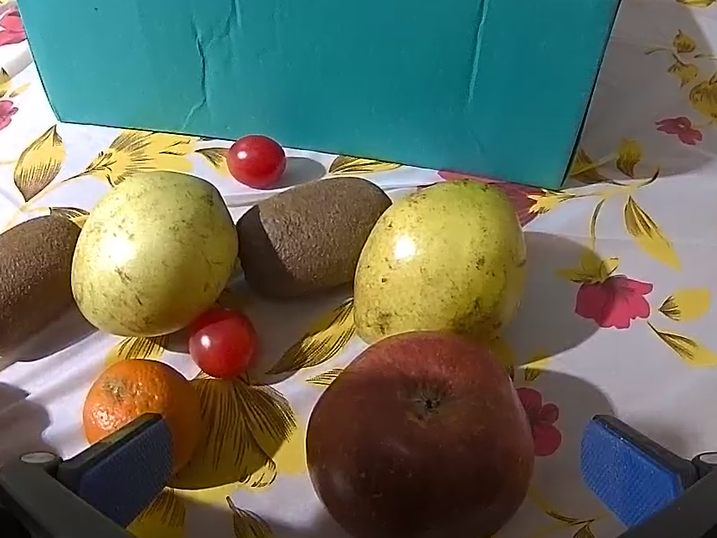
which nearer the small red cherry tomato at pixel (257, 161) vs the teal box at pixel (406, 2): The teal box
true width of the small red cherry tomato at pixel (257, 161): 2.8 cm
